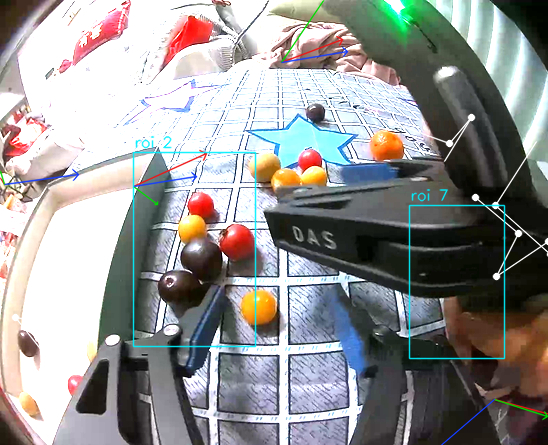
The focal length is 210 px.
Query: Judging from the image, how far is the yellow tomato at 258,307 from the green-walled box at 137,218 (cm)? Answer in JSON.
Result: {"answer_cm": 10.8}
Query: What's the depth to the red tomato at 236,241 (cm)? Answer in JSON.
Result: {"answer_cm": 12.4}
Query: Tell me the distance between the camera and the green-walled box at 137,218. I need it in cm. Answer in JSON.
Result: {"answer_cm": 13.1}
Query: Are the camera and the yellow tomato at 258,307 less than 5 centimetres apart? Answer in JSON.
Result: {"answer": false}
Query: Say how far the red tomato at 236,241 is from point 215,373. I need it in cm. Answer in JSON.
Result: {"answer_cm": 7.9}
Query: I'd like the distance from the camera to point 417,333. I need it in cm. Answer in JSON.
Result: {"answer_cm": 10.5}
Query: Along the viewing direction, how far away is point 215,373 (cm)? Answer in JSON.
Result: {"answer_cm": 9.7}
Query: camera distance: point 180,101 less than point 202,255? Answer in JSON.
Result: {"answer": false}
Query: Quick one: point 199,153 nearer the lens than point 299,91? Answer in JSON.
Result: {"answer": true}
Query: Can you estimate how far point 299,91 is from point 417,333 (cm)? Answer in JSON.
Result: {"answer_cm": 38.6}
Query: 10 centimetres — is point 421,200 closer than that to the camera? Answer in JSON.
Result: {"answer": true}
